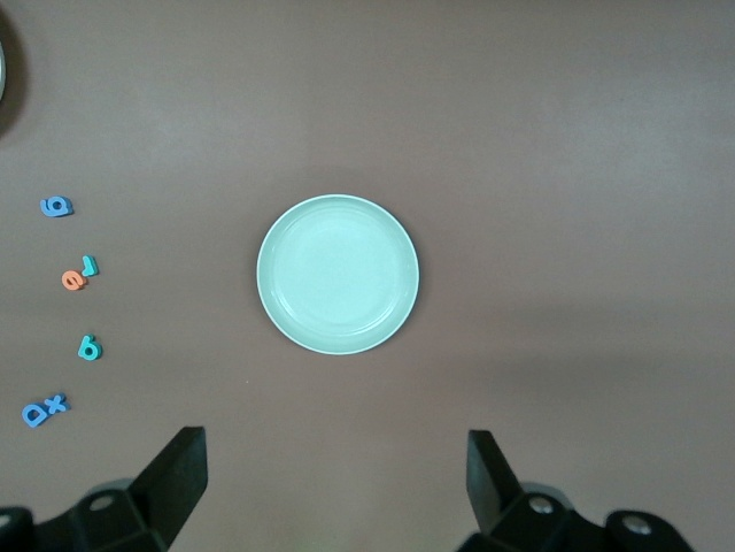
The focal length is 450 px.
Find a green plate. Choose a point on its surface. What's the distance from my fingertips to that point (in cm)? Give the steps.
Where the fingertips would meet: pixel (341, 439), depth ≈ 16.4 cm
Green plate: pixel (338, 263), depth ≈ 56.2 cm
Forward = object depth - fingertip depth = 56.2 - 16.4 = 39.8 cm
Right of the fingertips ≈ -3.0 cm
Down from the fingertips ≈ -7.7 cm
Straight-line distance = √(forward² + right² + down²) = √(39.8² + (-3.0)² + (-7.7)²) = 40.6 cm
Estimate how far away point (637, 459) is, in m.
0.606
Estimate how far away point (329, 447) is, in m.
0.612
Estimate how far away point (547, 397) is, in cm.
59.3
